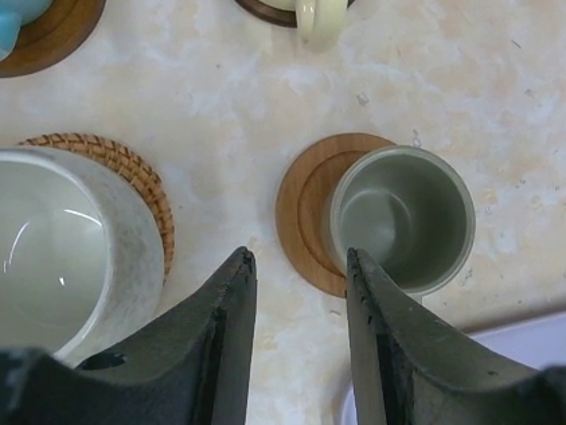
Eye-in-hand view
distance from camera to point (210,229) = 28 cm
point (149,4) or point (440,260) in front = point (440,260)
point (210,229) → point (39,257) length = 8 cm
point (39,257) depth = 25 cm
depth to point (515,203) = 30 cm
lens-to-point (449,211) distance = 24 cm
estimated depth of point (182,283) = 27 cm
